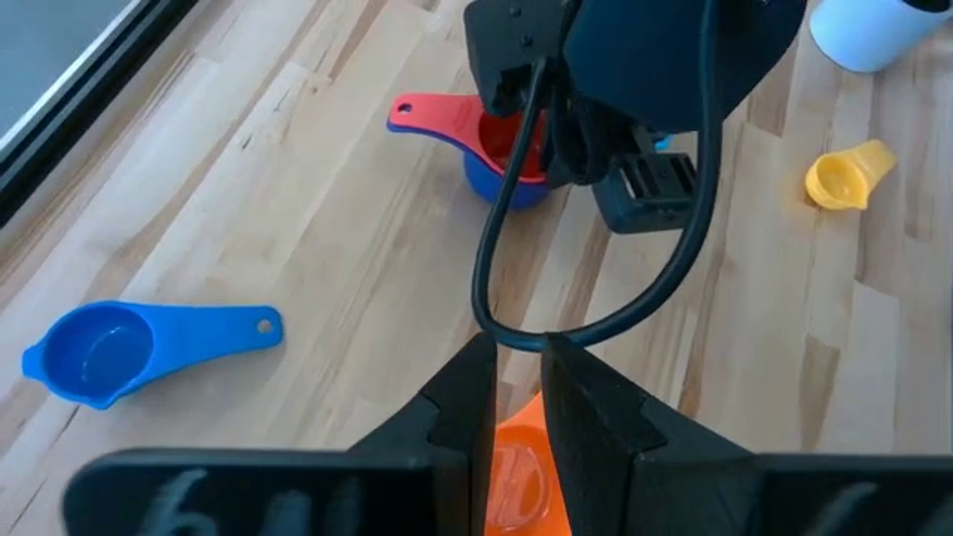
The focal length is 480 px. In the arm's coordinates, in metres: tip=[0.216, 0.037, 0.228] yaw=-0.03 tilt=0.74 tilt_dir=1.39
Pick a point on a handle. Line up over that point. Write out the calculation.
Handle: at (438, 116)
Where the gripper would land: (449, 430)
Gap right in the image ≈ -0.018 m
Gap up in the image ≈ 0.193 m
Image right, in the arm's axes = (cos(yaw), sin(yaw)) = (cos(-0.03), sin(-0.03)) = (1.000, -0.030)
Image up, in the arm's axes = (-sin(yaw), cos(yaw)) = (0.030, 1.000)
Move = gap right × image right + gap up × image up = -0.018 × (1.000, -0.030) + 0.193 × (0.030, 1.000) = (-0.012, 0.194) m
Target = tip + move = (0.216, 0.037) + (-0.012, 0.194) = (0.204, 0.231) m
Length of the move = √((-0.012)² + 0.194²) = 0.194 m
Lined up already (within 0.02 m)? 0.194 ≥ 0.02, so no
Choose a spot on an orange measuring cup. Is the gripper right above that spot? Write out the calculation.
Orange measuring cup: at (524, 505)
Where the gripper would land: (449, 430)
Gap right in the image ≈ 0.051 m
Gap up in the image ≈ -0.047 m
Image right, in the arm's axes = (cos(yaw), sin(yaw)) = (cos(-0.03), sin(-0.03)) = (1.000, -0.030)
Image up, in the arm's axes = (-sin(yaw), cos(yaw)) = (0.030, 1.000)
Move = gap right × image right + gap up × image up = 0.051 × (1.000, -0.030) + (-0.047) × (0.030, 1.000) = (0.050, -0.049) m
Target = tip + move = (0.216, 0.037) + (0.050, -0.049) = (0.266, -0.012) m
Length of the move = √(0.050² + (-0.049)²) = 0.070 m
Lined up (within 0.02 m)? 0.070 ≥ 0.02, so no
